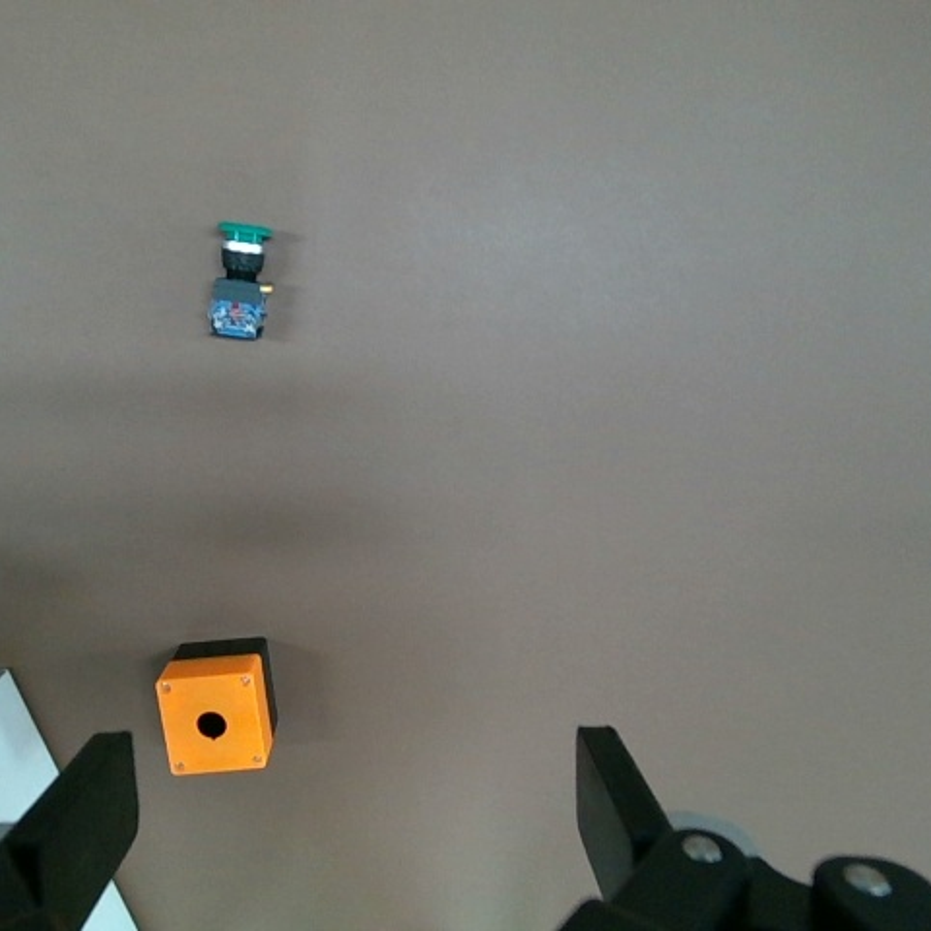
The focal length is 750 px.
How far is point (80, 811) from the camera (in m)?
0.12
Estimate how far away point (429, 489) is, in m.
0.58
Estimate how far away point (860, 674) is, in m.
0.62
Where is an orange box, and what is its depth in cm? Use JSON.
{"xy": [214, 689], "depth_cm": 54.7}
